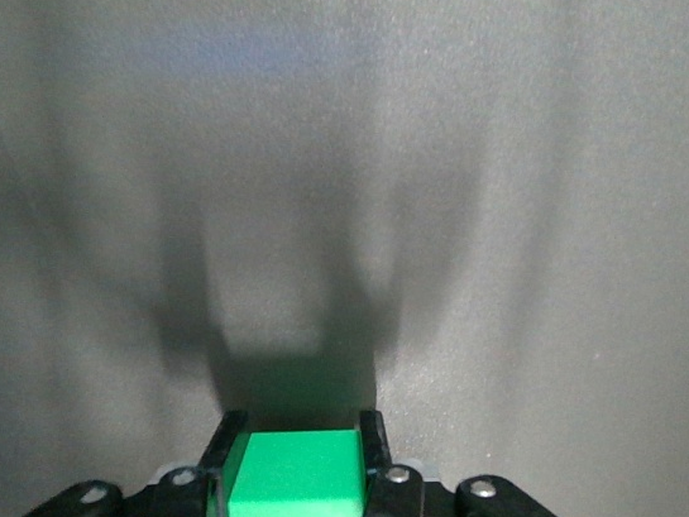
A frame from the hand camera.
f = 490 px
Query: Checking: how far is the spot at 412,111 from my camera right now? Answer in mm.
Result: 130 mm
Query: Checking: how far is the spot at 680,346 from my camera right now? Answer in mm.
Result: 156 mm
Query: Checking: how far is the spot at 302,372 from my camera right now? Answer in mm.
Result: 155 mm
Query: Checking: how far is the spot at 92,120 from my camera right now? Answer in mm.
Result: 129 mm
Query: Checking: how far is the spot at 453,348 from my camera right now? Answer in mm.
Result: 154 mm
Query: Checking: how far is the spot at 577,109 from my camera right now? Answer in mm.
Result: 132 mm
